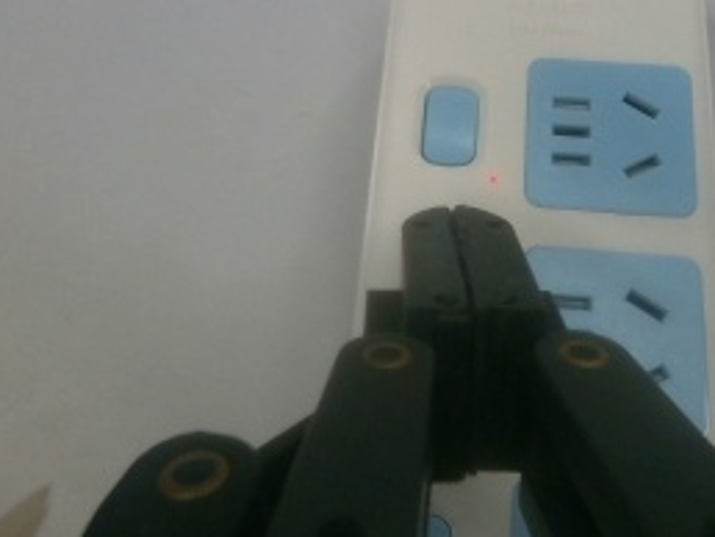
(1) How wide must the gripper open to fit around the blue switch in millimeters?
Solution: About 12 mm
